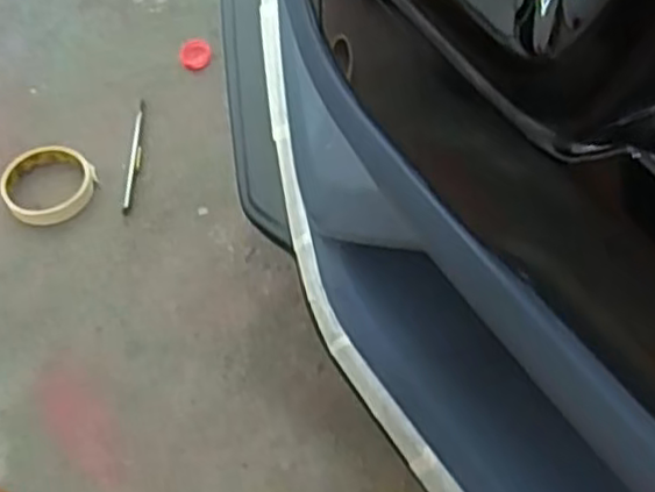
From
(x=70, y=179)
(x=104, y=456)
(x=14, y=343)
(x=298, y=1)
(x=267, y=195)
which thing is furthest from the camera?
(x=70, y=179)

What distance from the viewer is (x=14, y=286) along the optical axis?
0.712 meters

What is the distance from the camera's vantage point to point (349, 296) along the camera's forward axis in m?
0.450

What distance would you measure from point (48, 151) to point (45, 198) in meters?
0.058

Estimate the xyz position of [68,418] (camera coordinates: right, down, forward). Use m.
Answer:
(-0.210, 0.139, 0.635)

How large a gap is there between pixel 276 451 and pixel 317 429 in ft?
0.120

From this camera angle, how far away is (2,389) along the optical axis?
25.66 inches

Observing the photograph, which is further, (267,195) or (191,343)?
(191,343)

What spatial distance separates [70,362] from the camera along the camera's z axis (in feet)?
2.197

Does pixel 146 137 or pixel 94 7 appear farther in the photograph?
pixel 94 7

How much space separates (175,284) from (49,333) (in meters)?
0.117

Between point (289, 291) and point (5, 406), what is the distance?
25.5 cm

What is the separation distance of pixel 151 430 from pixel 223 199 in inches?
9.16

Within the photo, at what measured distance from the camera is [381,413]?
0.431 meters

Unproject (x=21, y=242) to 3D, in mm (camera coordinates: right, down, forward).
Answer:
(-287, -3, 737)

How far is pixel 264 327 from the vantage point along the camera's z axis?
681 mm

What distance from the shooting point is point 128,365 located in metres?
0.671

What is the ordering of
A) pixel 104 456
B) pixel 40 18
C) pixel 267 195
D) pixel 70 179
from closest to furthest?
pixel 267 195, pixel 104 456, pixel 70 179, pixel 40 18

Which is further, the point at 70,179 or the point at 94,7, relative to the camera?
the point at 94,7

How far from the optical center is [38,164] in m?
0.771

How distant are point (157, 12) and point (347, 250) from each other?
1.822ft

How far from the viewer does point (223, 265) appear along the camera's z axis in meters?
0.721

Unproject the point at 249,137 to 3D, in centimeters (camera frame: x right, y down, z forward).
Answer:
(-5.5, -7.6, 56.1)
